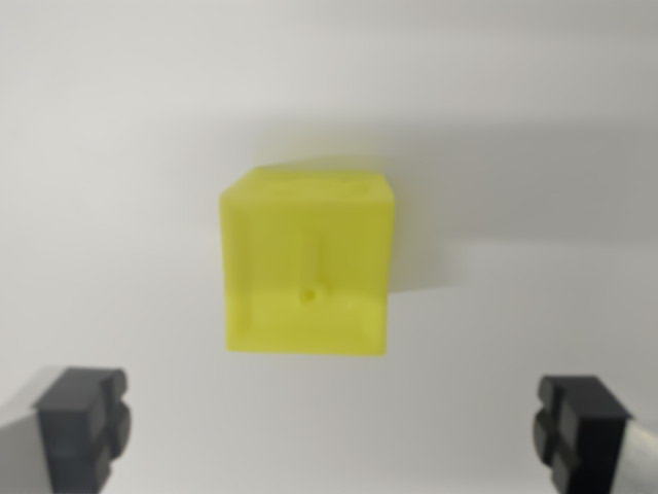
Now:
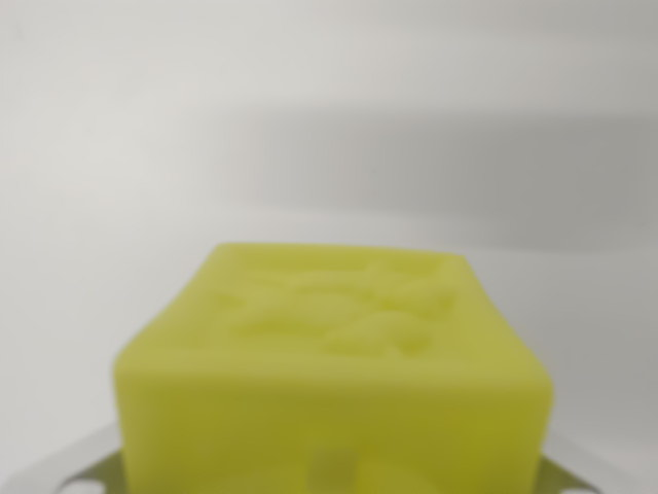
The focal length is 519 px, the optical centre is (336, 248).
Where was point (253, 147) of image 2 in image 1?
[211, 153]
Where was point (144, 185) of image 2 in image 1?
[84, 200]
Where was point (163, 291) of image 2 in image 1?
[113, 321]
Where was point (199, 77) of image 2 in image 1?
[144, 71]
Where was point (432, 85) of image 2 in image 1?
[420, 76]
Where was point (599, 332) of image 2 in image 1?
[619, 360]
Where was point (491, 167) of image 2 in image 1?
[492, 171]
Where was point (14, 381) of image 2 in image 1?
out of view
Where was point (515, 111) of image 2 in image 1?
[519, 105]
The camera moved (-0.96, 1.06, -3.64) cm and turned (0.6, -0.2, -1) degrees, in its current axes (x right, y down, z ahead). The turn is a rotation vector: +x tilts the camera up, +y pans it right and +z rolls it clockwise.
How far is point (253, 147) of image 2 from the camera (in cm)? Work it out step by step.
In image 1: (211, 153)
Lens distortion: small
With the camera's turn undone = (211, 153) rotated by (-0.6, 0.2, 1) degrees = (215, 157)
Shift in x = 215 - 253 = -38 px
Pixels from centre = 215 - 336 = -121 px
Depth = (focal length * move right - pixels from centre * move ahead) / shift = (519 * (-0.96) - (-121) * (-3.64)) / (-38) = (-498.24 - 440.44) / (-38) = -938.68 / (-38) = 24.7 cm
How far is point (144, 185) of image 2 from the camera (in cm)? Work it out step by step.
In image 1: (84, 200)
Lens distortion: small
With the camera's turn undone = (84, 200) rotated by (-0.6, 0.2, 1) degrees = (87, 201)
Shift in x = 87 - 144 = -57 px
Pixels from centre = 87 - 336 = -249 px
Depth = (focal length * move right - pixels from centre * move ahead) / shift = (519 * (-0.96) - (-249) * (-3.64)) / (-57) = (-498.24 - 906.36) / (-57) = -1404.6 / (-57) = 24.6 cm
